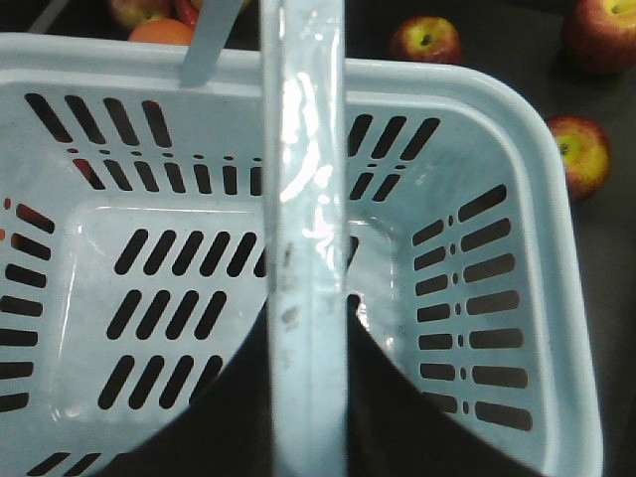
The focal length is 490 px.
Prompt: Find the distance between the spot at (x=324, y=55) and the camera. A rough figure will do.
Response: 0.09 meters

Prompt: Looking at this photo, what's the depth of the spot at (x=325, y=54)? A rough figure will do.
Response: 0.09 meters

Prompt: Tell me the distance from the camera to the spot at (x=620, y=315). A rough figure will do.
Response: 0.41 meters

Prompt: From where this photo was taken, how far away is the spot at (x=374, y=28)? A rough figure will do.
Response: 0.58 meters

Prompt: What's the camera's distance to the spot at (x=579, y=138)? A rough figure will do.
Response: 0.39 meters

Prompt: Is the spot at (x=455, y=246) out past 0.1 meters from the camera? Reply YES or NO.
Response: YES

